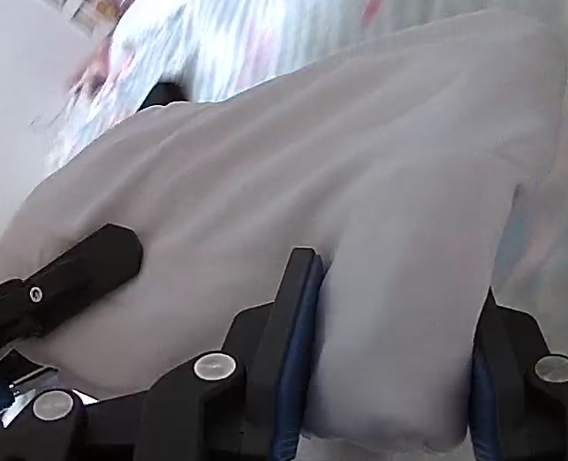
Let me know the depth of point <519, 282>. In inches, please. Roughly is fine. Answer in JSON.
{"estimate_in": 10}
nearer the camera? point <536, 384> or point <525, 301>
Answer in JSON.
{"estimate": "point <536, 384>"}
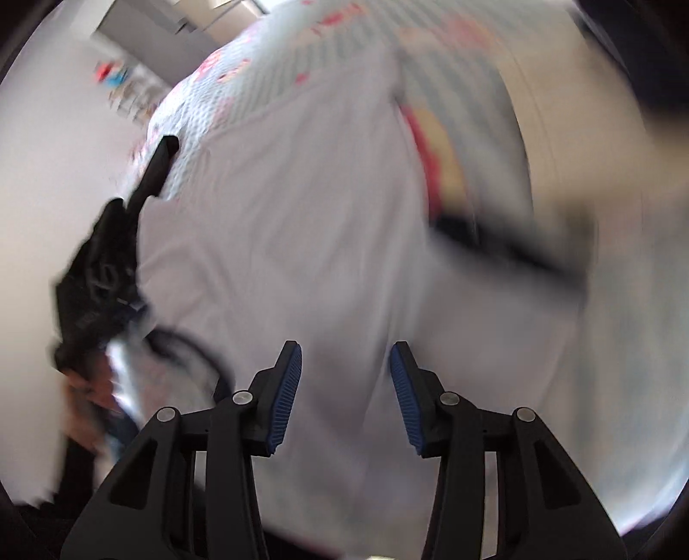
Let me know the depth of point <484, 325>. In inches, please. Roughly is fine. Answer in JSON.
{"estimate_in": 5}
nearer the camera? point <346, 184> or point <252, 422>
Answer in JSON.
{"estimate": "point <252, 422>"}
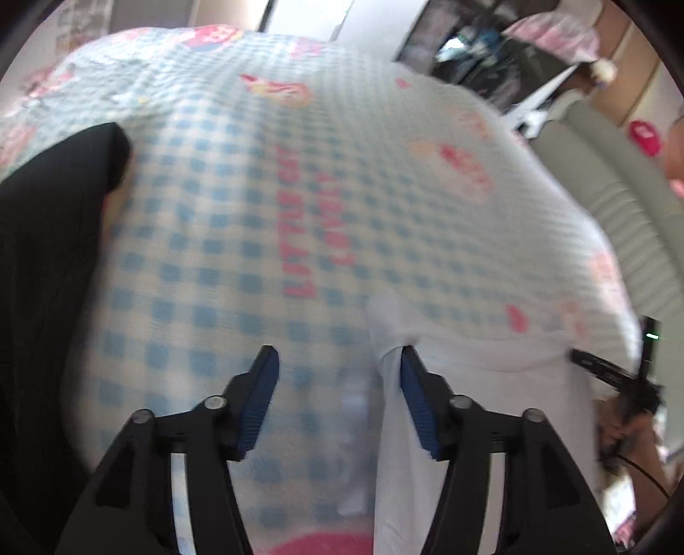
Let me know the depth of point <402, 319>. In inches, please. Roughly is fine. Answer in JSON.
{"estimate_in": 7}
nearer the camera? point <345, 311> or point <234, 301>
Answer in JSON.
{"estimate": "point <234, 301>"}
